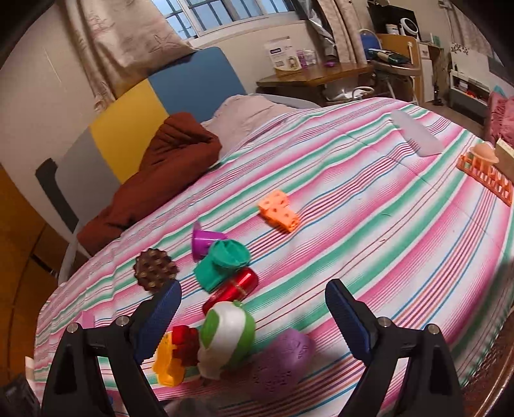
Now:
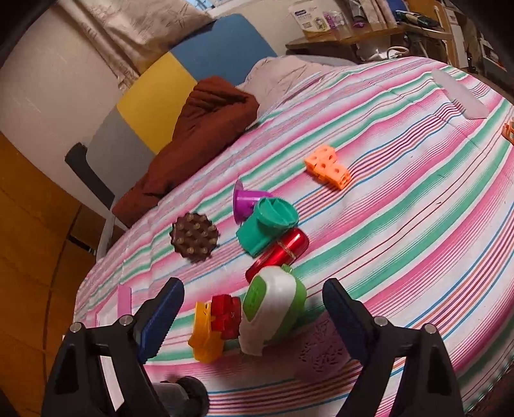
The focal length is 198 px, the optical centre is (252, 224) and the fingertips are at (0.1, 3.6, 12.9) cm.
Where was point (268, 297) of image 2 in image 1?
[221, 328]
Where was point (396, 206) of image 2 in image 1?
[342, 245]
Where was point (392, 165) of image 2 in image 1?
[340, 208]
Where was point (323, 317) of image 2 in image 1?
[271, 345]
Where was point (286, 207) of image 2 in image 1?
[238, 248]
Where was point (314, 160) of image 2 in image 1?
[266, 204]
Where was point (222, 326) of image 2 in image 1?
[182, 354]
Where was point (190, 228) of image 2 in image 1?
[152, 263]
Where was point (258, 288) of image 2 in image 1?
[212, 321]
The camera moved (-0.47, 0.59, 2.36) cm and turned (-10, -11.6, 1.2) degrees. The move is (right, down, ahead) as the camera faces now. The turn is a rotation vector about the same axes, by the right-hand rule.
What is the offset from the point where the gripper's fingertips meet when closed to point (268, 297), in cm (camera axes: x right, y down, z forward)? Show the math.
Match in image 1: (221, 328)
Lens distortion: too large to triangulate
Estimated depth ≈ 13.6 cm
Right of the camera ≈ 1.1 cm
Down from the camera ≈ 5.3 cm
Offset = (right, down, depth) - fingertips = (1.1, 5.3, 13.6) - (0.1, 3.6, 12.9) = (1.0, 1.7, 0.7) cm
Is that point where the fingertips would close? maybe
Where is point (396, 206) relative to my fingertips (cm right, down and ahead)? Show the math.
Match in image 1: (342, 245)
Lens distortion: too large to triangulate
Estimated depth ≈ 16.1 cm
Right of the camera ≈ 14.6 cm
Down from the camera ≈ -1.8 cm
Offset = (right, down, depth) - fingertips = (14.6, -1.8, 16.1) - (0.1, 3.6, 12.9) = (14.5, -5.4, 3.2) cm
Is that point where the fingertips would close? no
